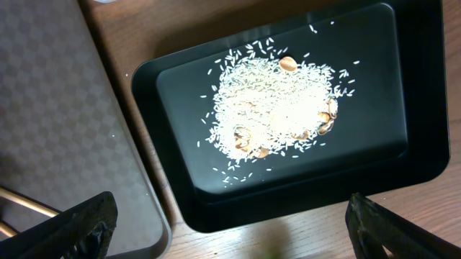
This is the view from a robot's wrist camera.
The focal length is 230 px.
- How far does the brown tray near (69, 155) sit to either side of the jaws? No need to be exact.
- For the brown tray near (69, 155): 187 mm to the left.
- How much left-right adjustment before the fingers are lined up with the black tray near (385, 154)? No need to be exact.
- 175 mm to the right to line up with the black tray near (385, 154).
- From the camera, how far is the brown tray near (69, 155)? No need to be exact.
- 271 mm, roughly.
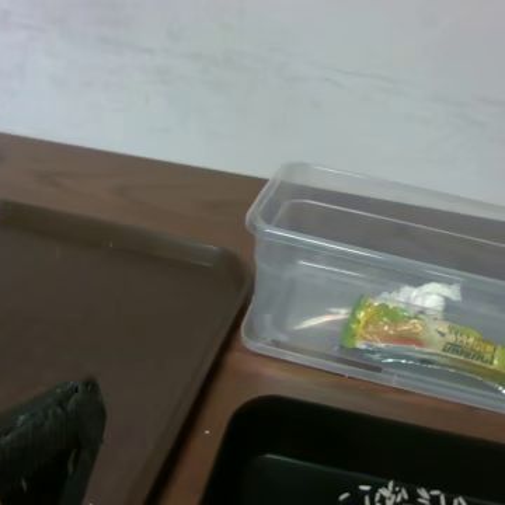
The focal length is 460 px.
- How far does the brown tray near (37, 296) sit to either side of the jaws? No need to be exact.
- For the brown tray near (37, 296): 218 mm to the left.
- How much left-right adjustment before the fingers are lined up with the black tray near (305, 450)? No need to be exact.
- 10 mm to the left to line up with the black tray near (305, 450).
- From the camera, how far is the black tray near (305, 450)? No need to be exact.
- 264 mm, roughly.
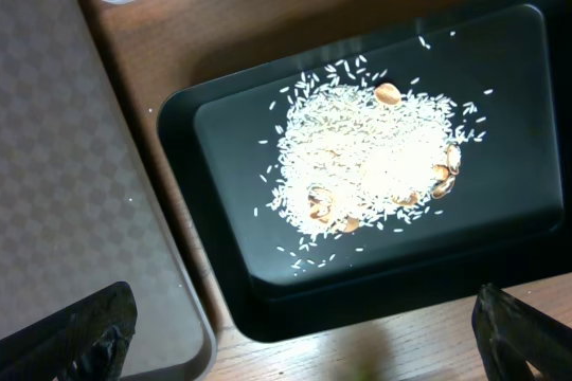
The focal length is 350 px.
- How far does the black tray near (530, 227) sit to either side of the jaws? No need to be exact.
- For the black tray near (530, 227): 175 mm to the right.
- From the camera, how far is the black tray near (530, 227)? No need to be exact.
- 261 mm, roughly.
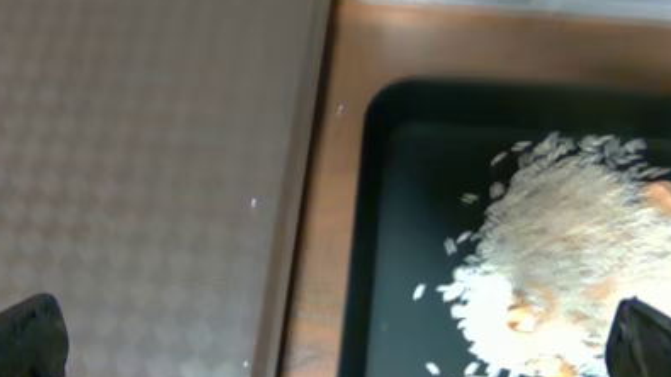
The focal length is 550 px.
- How far does the brown tray near (60, 157) sit to either side of the jaws? No need to be exact.
- For the brown tray near (60, 157): 157 mm to the left.
- From the camera, how far is the black tray near (442, 124)? No need to be exact.
- 295 mm, roughly.
